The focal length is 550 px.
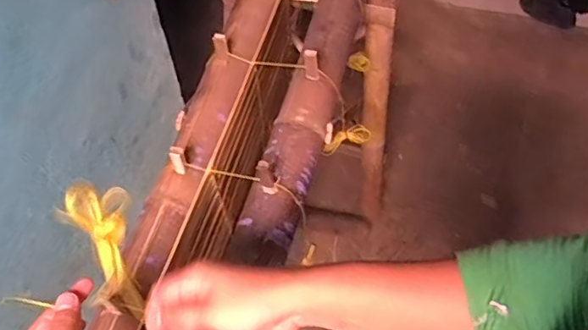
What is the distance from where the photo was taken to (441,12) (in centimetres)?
201.2

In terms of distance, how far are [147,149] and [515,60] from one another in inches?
53.46

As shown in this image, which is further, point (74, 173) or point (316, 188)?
point (316, 188)

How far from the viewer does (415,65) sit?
6.215 ft

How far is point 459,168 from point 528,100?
384 millimetres

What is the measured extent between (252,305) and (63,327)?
5.85 inches

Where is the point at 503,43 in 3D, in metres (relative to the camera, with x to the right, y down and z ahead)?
(0.768, -0.444, 1.971)

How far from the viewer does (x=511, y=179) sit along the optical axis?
68.17 inches

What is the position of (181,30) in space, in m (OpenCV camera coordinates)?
(-0.475, -0.575, 2.377)

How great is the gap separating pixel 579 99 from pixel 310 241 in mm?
1058

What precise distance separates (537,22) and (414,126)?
70.1 centimetres

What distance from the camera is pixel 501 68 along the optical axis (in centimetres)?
191.7

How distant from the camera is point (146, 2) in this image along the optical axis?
105.0cm

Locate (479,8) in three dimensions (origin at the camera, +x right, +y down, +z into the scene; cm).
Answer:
(70.4, -59.0, 203.5)

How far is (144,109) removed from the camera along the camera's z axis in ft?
3.867

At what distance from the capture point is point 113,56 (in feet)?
3.324

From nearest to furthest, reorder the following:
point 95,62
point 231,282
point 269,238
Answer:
point 231,282
point 269,238
point 95,62

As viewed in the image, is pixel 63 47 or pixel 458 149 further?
pixel 458 149

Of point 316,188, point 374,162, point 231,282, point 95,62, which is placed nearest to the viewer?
point 231,282

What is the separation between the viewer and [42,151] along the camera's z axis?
90.3 cm

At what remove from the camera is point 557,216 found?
5.485 feet

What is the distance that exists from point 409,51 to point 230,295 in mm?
1611

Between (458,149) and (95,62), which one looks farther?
(458,149)
